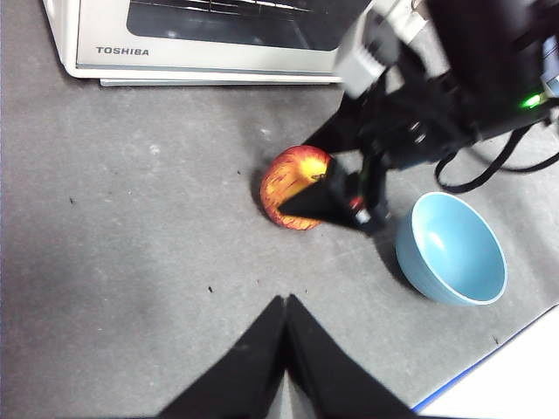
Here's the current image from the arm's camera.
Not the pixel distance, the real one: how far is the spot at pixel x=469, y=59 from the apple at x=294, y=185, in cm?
Approx. 15.8 centimeters

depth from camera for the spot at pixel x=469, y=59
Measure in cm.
Approx. 24.4 centimeters

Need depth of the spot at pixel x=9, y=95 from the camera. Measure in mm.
Approx. 325 millimeters

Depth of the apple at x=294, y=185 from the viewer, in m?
Approx. 0.338 meters

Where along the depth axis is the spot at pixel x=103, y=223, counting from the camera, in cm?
Approx. 31.0 centimeters

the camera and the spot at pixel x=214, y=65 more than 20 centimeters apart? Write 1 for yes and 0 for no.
1

